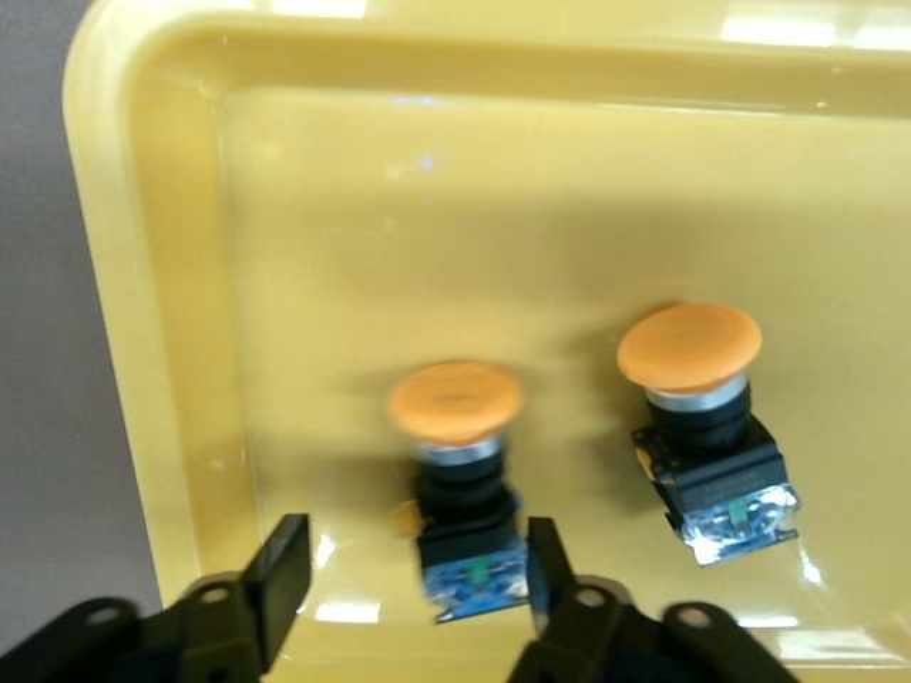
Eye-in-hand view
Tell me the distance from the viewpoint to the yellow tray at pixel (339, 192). 16.0 cm
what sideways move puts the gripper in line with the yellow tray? left: 2.4 cm
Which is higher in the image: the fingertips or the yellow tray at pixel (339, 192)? the yellow tray at pixel (339, 192)
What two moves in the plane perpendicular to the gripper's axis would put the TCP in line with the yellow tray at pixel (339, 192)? left: 2.4 cm and up: 10.3 cm
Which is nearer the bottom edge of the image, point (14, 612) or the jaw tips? point (14, 612)
